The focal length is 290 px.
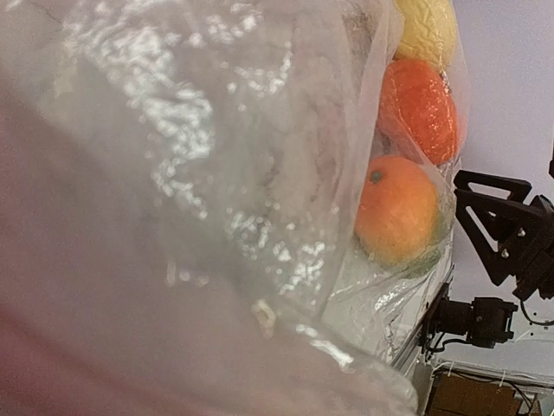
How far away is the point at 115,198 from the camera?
76 mm

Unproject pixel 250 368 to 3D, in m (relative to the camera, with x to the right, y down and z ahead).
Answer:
(-0.014, 0.069, 0.117)

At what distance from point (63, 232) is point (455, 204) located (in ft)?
0.76

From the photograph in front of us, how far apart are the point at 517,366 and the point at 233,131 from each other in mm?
860

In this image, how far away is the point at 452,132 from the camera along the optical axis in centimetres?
18.0

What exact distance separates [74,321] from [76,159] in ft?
0.15

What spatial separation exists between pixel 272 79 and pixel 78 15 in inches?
3.38

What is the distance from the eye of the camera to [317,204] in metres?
0.15

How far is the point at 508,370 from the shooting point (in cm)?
52.9

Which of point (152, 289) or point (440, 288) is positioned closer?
point (152, 289)

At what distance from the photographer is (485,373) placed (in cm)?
55.5

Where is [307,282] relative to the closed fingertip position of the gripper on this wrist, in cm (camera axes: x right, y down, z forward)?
(1.2, -1.7, 5.7)

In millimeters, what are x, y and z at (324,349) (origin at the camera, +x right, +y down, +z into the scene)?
(26, 84, 167)

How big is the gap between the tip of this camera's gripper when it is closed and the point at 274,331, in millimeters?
38

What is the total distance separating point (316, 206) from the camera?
15.3cm

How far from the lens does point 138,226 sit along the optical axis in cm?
8.2

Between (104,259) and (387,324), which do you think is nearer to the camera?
(104,259)

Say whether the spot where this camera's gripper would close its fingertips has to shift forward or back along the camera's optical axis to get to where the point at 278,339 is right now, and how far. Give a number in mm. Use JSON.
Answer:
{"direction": "forward", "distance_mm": 39}

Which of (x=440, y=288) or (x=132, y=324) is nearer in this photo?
(x=132, y=324)

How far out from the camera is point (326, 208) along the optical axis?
16.2cm

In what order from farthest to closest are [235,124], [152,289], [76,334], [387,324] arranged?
[387,324], [235,124], [152,289], [76,334]

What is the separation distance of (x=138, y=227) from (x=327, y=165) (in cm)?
11.0

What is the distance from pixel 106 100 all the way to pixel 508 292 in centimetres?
80.2

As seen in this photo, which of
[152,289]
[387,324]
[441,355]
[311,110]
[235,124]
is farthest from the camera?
[441,355]

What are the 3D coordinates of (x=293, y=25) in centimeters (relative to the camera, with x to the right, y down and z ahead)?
(0.6, -9.9, 13.2)

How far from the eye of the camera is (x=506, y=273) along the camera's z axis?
0.574ft

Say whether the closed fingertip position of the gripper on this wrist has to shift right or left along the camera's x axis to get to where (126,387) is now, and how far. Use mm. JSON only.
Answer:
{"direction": "left", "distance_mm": 50}
